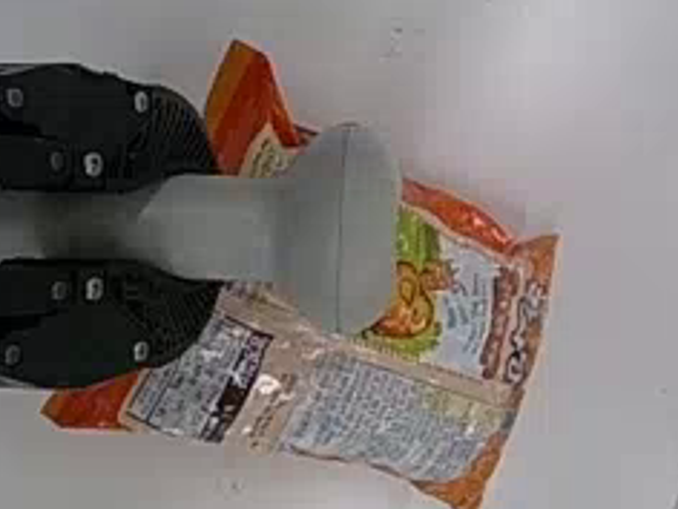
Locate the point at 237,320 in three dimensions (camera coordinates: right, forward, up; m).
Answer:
(-0.040, 0.260, -0.026)

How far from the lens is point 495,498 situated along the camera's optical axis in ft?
1.357

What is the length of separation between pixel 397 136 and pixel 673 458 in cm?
36.5

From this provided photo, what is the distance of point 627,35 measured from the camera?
0.395m

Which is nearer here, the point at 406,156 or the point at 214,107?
the point at 214,107

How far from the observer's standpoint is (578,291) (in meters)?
0.415

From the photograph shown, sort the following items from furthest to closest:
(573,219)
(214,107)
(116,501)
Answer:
(573,219)
(116,501)
(214,107)

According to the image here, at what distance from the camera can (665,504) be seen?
0.492m

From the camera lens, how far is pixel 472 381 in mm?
309

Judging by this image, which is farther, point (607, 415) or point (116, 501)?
point (607, 415)

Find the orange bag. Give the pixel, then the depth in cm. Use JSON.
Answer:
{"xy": [440, 297], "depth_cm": 29.4}

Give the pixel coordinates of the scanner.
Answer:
(340, 231)

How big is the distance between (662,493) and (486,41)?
39.0cm

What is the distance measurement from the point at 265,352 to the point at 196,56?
0.138 metres

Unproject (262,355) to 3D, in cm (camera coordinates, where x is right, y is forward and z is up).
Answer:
(-3.0, 26.4, -4.1)

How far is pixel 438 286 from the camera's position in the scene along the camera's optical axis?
295 millimetres

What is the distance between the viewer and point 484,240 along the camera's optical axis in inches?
13.00

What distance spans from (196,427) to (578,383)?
28.2 centimetres

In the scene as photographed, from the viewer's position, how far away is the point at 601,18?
38.3cm
